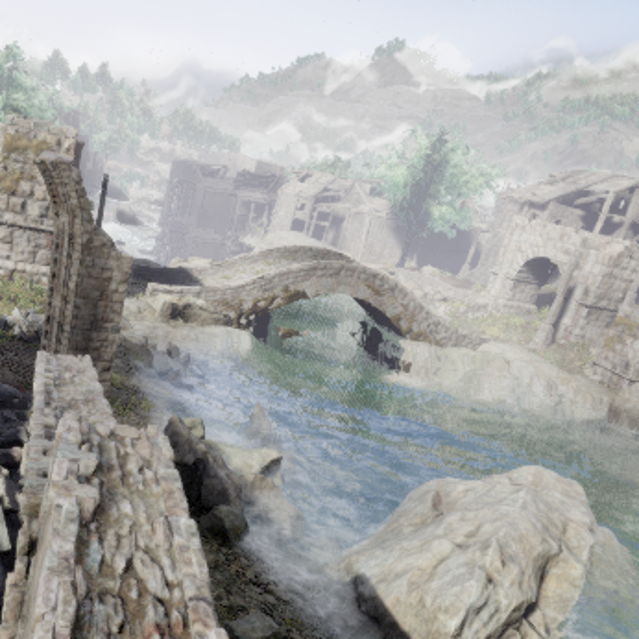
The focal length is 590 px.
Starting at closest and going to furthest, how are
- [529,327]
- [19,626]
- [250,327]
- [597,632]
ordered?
[19,626]
[597,632]
[250,327]
[529,327]

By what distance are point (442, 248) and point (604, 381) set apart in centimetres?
3713

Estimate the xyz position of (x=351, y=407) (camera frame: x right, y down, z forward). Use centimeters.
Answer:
(121, 376, 2538)

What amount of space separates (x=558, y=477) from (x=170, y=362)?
1237cm

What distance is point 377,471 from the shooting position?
756 inches

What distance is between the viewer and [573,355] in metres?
35.0

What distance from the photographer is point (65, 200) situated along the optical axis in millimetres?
12189

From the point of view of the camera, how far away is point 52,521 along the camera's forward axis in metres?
2.98

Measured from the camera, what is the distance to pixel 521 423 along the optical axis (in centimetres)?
2737

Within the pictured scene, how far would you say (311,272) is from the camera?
29597 mm

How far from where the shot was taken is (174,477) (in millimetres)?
3947

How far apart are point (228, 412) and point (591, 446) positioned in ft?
50.1

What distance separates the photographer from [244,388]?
23.2 metres

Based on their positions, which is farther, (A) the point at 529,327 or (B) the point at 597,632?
(A) the point at 529,327

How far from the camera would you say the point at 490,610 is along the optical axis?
9.18m

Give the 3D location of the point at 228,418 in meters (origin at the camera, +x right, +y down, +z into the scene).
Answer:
(-3.04, 3.26, 18.96)

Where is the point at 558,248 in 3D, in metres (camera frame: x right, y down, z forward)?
(13.89, -4.12, 38.66)

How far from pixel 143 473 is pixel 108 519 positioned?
0.69 m

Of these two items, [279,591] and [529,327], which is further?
[529,327]

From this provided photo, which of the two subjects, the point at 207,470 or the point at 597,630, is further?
the point at 597,630

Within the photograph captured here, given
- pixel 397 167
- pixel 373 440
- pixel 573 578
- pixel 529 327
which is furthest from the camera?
pixel 397 167

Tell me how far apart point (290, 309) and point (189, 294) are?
1456cm

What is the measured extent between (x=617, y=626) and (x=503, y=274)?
28.9m
